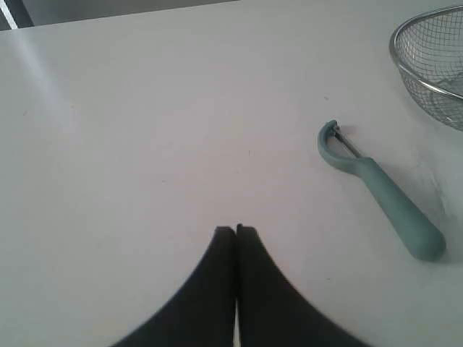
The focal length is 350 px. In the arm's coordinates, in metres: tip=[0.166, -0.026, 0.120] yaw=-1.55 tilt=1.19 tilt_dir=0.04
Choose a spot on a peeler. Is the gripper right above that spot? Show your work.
Peeler: pixel (423, 240)
Spot straight below the gripper: below the picture
Error right in the picture: about 0.124 m
Error up in the picture: about 0.075 m
Picture right, in the arm's axes = (cos(yaw), sin(yaw)) = (cos(-1.55), sin(-1.55)) = (0.021, -1.000)
Picture up, in the arm's axes = (-sin(yaw), cos(yaw)) = (1.000, 0.021)
Move = error right * picture right + error up * picture up = 0.124 * (0.021, -1.000) + 0.075 * (1.000, 0.021) = (0.078, -0.122) m
New position = tip + move = (0.166, -0.026) + (0.078, -0.122) = (0.244, -0.148) m
Length of the move = sqrt(0.078^2 + (-0.122)^2) = 0.145 m
Lined up (within 0.02 m)? 0.145 >= 0.02, so no
